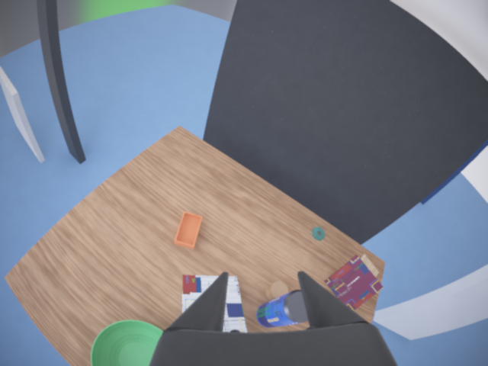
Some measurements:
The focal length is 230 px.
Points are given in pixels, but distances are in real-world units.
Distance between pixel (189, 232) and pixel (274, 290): 20.7 cm
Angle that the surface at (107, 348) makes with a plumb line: 49°
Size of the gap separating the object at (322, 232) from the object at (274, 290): 15.8 cm
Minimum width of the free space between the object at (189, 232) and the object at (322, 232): 26.8 cm
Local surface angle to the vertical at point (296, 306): 90°
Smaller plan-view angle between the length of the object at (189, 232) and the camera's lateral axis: 82°
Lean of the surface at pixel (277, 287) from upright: 90°
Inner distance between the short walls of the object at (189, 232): 6.6 cm
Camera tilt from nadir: 40°
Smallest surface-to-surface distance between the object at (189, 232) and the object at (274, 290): 16.9 cm
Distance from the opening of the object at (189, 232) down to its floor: 1.0 cm
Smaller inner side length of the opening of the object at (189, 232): 3.5 cm
